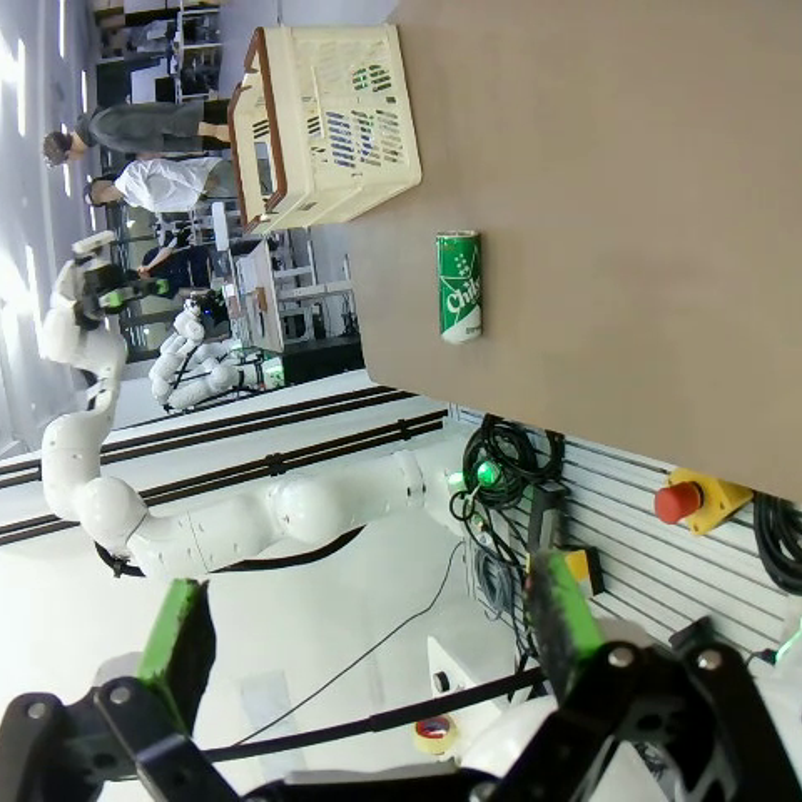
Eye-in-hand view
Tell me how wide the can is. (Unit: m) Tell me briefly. It's about 0.049 m across.
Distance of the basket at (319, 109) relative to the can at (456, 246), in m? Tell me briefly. Straight line: 0.272 m.
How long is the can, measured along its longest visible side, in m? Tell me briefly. That's around 0.138 m.
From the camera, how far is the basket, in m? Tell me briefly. Around 0.732 m.
